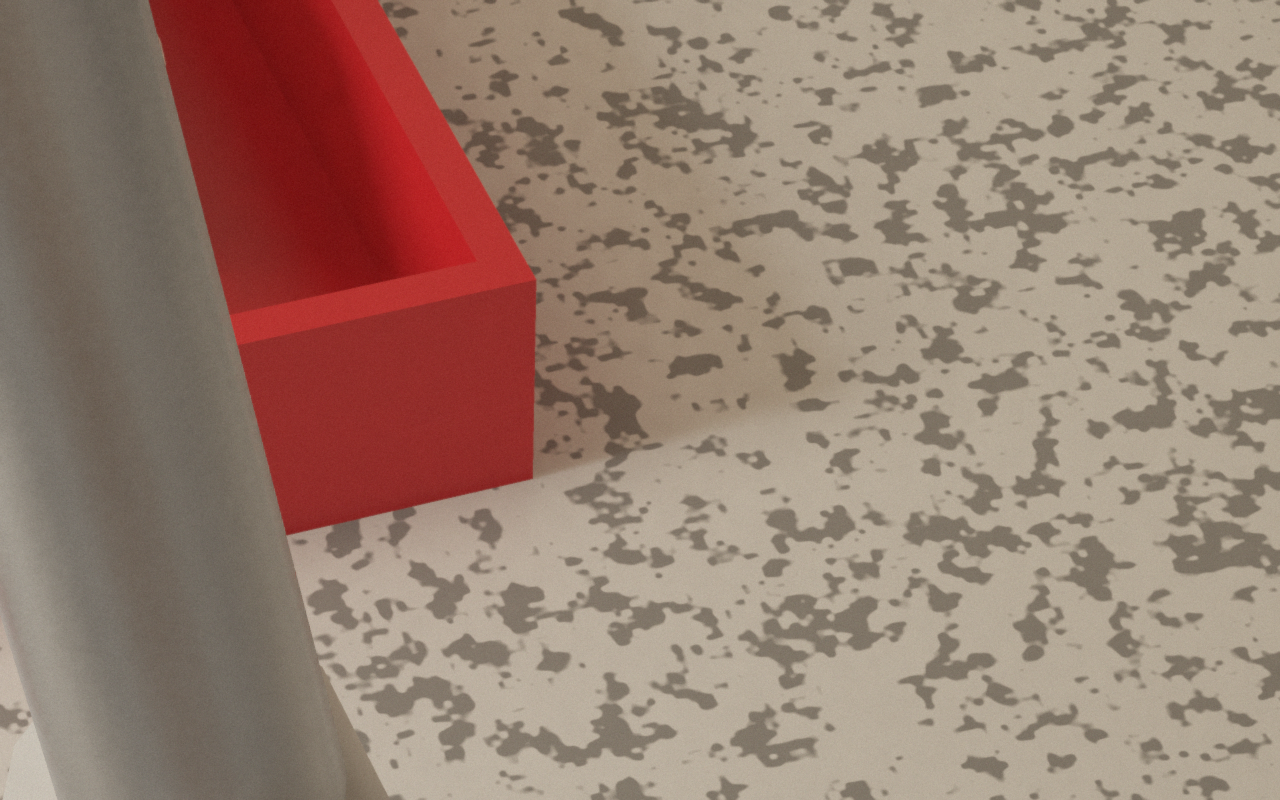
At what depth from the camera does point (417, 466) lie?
5.530ft

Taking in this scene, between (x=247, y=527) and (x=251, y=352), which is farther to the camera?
(x=251, y=352)

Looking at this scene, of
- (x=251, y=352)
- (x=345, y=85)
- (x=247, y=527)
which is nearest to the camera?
(x=247, y=527)

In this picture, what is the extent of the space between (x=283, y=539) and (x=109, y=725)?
5.8 centimetres

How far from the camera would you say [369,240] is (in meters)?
1.773

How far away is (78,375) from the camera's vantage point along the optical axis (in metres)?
1.258

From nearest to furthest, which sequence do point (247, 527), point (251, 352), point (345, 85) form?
point (247, 527) < point (251, 352) < point (345, 85)

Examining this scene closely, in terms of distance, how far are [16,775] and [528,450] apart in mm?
300

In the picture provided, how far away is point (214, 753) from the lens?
1344 mm

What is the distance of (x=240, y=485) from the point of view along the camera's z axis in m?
1.309

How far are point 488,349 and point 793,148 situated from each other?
195 mm

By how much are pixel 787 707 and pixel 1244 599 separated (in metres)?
0.140

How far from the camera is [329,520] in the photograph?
5.533ft

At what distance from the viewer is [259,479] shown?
51.87 inches

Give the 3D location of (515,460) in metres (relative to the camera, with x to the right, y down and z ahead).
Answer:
(-0.036, 0.018, 1.698)

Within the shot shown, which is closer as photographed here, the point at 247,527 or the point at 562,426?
the point at 247,527

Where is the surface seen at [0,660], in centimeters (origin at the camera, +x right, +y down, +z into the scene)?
(-17.9, 7.3, 164.2)

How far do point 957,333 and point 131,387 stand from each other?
0.537 meters

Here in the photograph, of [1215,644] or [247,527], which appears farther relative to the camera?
[1215,644]

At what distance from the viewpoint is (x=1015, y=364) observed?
5.742 feet

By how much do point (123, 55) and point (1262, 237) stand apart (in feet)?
2.141

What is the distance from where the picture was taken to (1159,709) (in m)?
1.638

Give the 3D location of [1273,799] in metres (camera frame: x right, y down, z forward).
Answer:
(0.174, 0.110, 1.612)
